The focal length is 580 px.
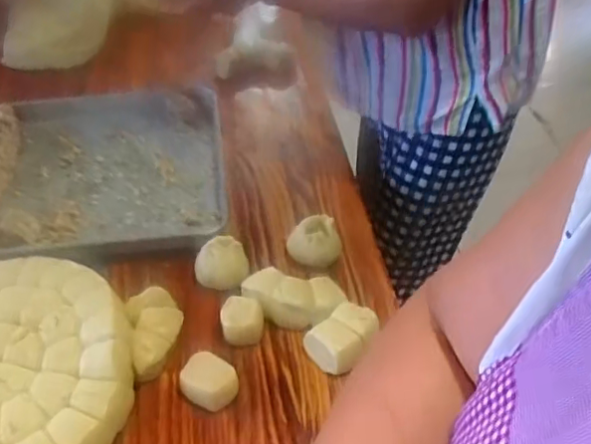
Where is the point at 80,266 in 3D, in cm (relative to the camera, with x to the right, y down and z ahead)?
(-29.9, 6.1, 81.2)

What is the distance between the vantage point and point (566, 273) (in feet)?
0.82

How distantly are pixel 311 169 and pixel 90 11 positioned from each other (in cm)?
61.6

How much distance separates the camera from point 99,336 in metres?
0.71

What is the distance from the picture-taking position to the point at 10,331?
729 millimetres

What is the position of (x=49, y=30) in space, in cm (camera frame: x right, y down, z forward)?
(-54.5, -42.4, 129.3)

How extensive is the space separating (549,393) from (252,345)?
56.7cm

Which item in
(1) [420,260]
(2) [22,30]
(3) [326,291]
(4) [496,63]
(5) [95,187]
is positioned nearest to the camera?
(3) [326,291]

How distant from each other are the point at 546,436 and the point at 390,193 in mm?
861

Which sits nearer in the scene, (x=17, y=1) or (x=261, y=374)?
(x=261, y=374)

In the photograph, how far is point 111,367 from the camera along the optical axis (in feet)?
2.25

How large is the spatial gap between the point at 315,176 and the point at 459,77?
29.8 cm

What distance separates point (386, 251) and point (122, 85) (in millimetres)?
885

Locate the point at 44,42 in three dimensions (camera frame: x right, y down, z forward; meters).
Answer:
(-0.570, -0.407, 1.326)

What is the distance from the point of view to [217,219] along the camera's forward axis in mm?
917

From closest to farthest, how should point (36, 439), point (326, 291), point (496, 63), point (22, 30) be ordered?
point (36, 439) < point (326, 291) < point (496, 63) < point (22, 30)

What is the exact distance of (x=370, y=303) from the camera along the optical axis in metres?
0.80

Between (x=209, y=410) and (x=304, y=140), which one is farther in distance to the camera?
(x=304, y=140)

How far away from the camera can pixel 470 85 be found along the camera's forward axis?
92.5 cm

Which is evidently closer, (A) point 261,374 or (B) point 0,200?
(A) point 261,374

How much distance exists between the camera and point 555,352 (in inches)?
9.74

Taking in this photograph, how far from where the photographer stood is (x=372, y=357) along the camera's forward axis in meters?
0.38

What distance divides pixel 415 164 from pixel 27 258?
2.097 feet
